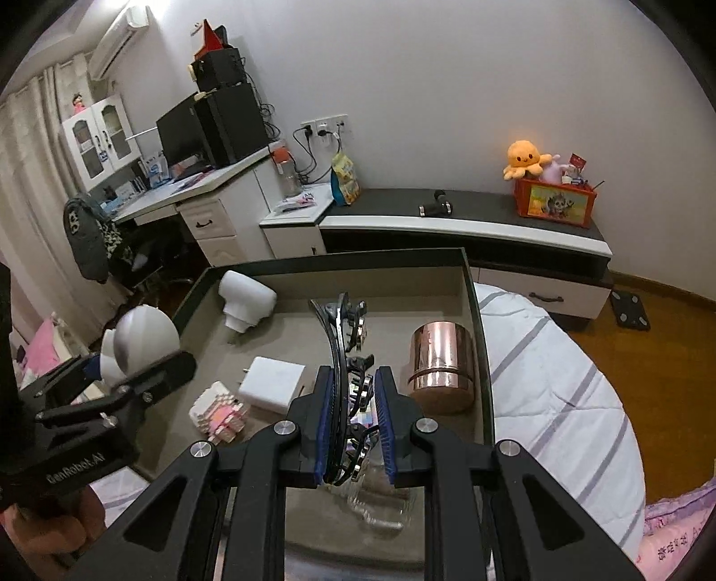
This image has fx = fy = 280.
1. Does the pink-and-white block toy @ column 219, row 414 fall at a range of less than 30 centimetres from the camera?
yes
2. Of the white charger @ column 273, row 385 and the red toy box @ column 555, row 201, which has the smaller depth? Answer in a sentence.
Comparing the white charger @ column 273, row 385 and the red toy box @ column 555, row 201, the smaller distance from the camera belongs to the white charger.
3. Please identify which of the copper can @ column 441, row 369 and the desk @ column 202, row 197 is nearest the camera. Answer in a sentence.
Looking at the copper can @ column 441, row 369 and the desk @ column 202, row 197, what sits nearer the lens is the copper can.
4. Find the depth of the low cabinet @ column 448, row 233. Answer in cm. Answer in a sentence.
The camera is separated from the low cabinet @ column 448, row 233 by 89.6 centimetres.
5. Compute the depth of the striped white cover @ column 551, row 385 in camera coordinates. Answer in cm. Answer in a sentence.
Measured from the camera, the striped white cover @ column 551, row 385 is 17.0 centimetres away.
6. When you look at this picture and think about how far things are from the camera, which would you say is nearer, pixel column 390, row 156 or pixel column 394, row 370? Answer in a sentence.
Between pixel column 390, row 156 and pixel column 394, row 370, the one more in the foreground is pixel column 394, row 370.
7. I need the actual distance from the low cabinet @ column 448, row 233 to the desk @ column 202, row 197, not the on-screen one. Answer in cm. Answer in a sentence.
A string stretched from the low cabinet @ column 448, row 233 to the desk @ column 202, row 197 would measure 96.7 centimetres.
